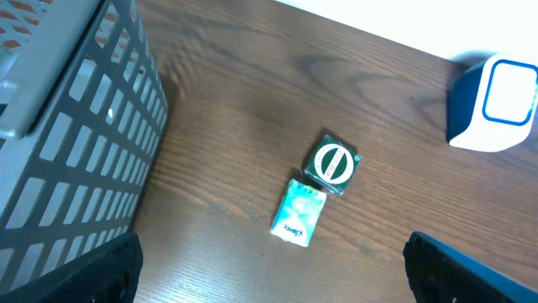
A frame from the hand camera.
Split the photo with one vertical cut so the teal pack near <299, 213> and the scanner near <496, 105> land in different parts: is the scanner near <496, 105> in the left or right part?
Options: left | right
right
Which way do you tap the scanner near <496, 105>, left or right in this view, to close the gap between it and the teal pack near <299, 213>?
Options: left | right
left
